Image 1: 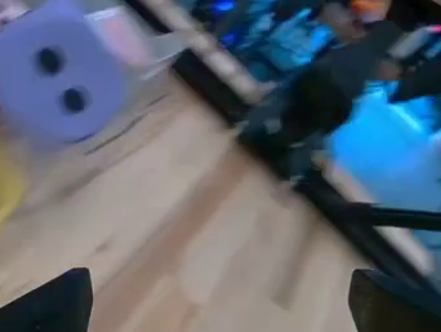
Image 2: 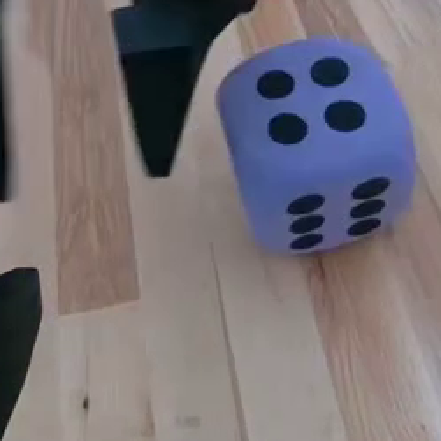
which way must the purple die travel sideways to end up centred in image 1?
right
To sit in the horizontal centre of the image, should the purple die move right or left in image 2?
left
